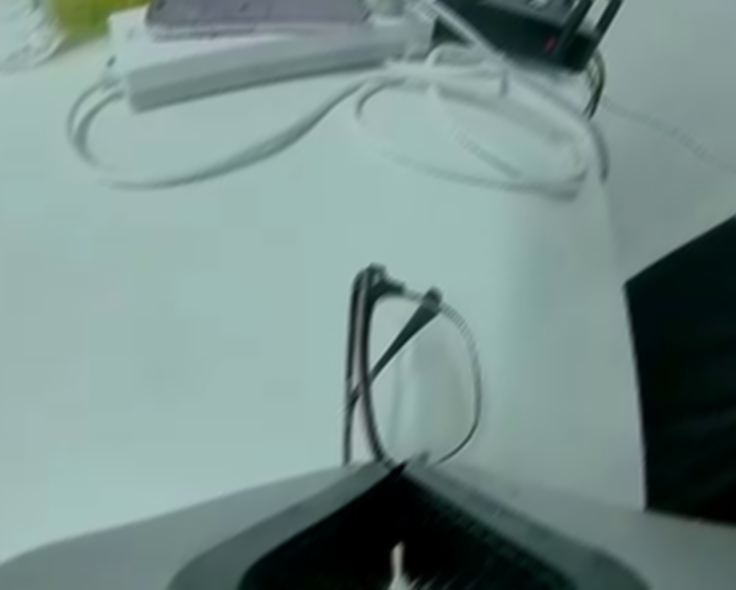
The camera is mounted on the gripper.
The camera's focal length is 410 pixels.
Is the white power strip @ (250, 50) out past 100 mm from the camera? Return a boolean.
True

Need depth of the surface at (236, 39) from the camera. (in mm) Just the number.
227

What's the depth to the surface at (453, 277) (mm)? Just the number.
207

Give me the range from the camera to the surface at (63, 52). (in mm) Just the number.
248

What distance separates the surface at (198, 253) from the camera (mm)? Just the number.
189

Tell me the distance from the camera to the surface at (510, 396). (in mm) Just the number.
180

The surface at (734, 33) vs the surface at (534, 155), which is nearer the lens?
surface at (534, 155)

